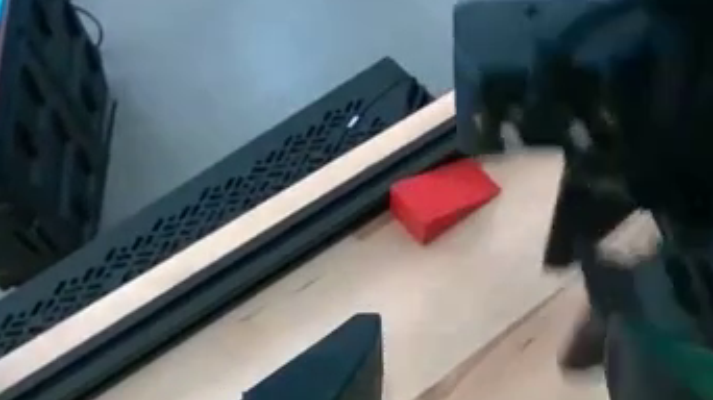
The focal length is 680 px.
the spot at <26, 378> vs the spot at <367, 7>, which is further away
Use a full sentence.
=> Between the spot at <26, 378> and the spot at <367, 7>, the greater distance from the camera belongs to the spot at <367, 7>.
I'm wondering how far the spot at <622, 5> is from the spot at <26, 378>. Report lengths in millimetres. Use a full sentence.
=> A straight line from the spot at <26, 378> to the spot at <622, 5> would be 301 mm long.
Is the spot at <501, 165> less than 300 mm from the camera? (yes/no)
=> No.
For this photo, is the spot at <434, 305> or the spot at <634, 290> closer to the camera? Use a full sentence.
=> Depth-wise, of the spot at <434, 305> and the spot at <634, 290>, the nearer is the spot at <634, 290>.
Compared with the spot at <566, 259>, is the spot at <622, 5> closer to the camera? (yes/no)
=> Yes.
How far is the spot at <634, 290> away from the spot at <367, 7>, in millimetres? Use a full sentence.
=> As the crow flies, the spot at <634, 290> to the spot at <367, 7> is 1580 mm.
